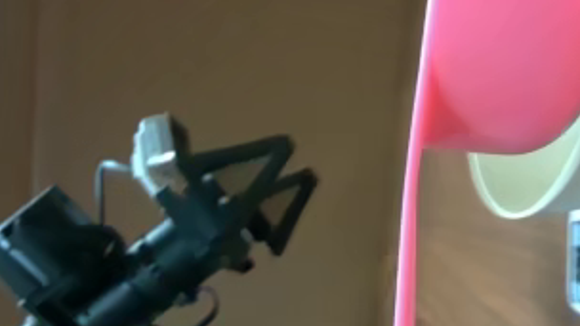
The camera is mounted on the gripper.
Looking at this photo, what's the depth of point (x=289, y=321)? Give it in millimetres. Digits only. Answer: 1126
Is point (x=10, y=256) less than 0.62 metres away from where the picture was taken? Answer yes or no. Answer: Yes.
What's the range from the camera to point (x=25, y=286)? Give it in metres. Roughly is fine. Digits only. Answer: 0.48
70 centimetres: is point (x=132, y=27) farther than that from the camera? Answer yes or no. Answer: Yes.
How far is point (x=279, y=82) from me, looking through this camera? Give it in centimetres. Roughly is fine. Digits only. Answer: 110
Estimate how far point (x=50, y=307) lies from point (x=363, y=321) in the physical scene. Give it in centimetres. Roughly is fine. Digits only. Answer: 74
